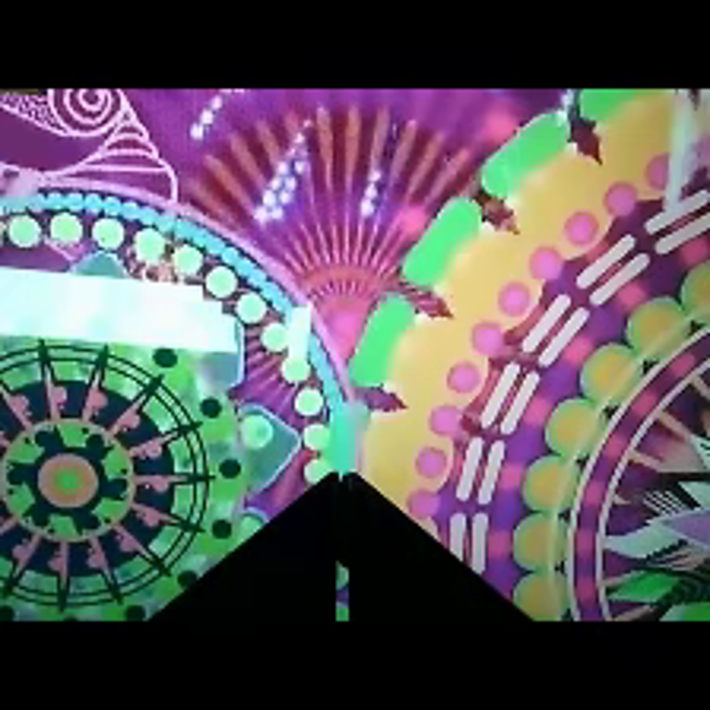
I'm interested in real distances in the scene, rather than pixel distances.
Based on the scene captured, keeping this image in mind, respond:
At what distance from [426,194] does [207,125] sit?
118 mm

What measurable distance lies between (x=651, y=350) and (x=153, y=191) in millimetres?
286

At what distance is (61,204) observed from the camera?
38.9 centimetres

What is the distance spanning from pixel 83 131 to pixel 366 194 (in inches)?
5.75

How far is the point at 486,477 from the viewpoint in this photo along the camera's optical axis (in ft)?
1.440

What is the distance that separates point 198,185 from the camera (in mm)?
392

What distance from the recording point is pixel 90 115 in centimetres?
38.0

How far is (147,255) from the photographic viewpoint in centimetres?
39.7

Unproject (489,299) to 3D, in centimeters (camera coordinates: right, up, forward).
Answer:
(8.7, 3.7, 41.6)

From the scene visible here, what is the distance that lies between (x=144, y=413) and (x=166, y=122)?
6.05 inches

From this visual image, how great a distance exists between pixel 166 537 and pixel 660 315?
30.5 centimetres

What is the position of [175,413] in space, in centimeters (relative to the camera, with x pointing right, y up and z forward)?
(-8.5, -2.6, 41.7)

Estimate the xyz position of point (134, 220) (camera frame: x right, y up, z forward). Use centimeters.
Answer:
(-10.1, 7.6, 39.3)

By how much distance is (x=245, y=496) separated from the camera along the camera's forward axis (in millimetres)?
431

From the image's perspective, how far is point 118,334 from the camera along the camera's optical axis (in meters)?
0.405

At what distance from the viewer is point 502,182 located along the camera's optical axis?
0.403 metres

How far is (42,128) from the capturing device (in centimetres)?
38.0

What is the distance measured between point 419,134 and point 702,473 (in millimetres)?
258
